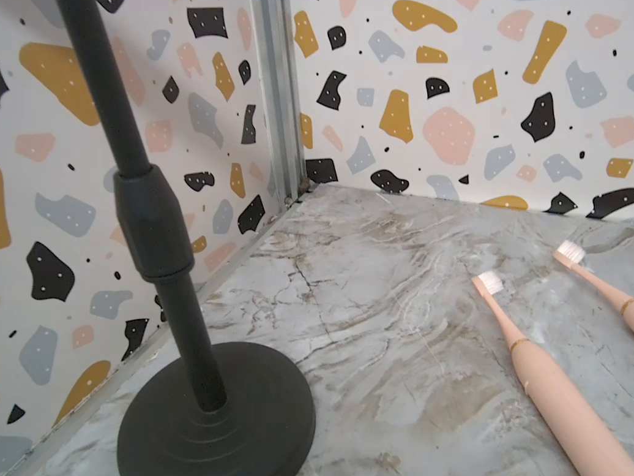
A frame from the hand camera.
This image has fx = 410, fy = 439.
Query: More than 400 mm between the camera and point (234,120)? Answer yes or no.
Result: Yes.
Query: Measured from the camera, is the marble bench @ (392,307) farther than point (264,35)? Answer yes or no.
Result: No.
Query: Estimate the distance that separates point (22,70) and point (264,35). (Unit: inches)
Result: Approximately 10.3 in.
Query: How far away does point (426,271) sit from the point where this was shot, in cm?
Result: Approximately 36.0 cm.
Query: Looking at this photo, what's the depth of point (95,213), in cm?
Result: Approximately 33.8 cm.
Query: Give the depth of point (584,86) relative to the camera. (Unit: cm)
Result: Approximately 40.6 cm.
